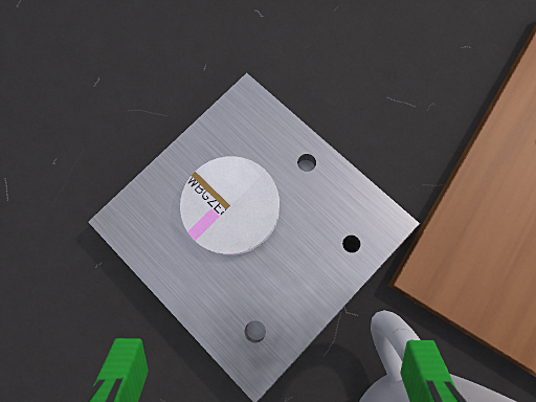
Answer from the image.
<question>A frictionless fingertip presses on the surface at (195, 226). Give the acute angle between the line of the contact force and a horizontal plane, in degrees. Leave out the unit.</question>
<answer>90</answer>
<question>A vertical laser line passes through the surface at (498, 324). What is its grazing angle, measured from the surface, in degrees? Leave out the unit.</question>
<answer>90</answer>
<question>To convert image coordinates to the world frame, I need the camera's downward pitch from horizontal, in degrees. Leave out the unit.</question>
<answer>77</answer>
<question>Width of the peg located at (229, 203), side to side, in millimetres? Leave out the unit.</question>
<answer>53</answer>
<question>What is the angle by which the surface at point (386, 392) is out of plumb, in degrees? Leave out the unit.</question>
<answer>2</answer>
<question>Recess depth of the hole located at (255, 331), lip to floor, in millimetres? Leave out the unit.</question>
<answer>11</answer>
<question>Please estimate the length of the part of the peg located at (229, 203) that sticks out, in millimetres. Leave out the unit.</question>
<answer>9</answer>
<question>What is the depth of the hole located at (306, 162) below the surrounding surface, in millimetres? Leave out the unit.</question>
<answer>11</answer>
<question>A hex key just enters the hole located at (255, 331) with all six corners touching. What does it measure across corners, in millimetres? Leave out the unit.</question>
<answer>11</answer>
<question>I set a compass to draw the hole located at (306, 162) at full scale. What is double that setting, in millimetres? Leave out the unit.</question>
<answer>10</answer>
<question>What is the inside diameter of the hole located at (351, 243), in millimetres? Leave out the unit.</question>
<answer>9</answer>
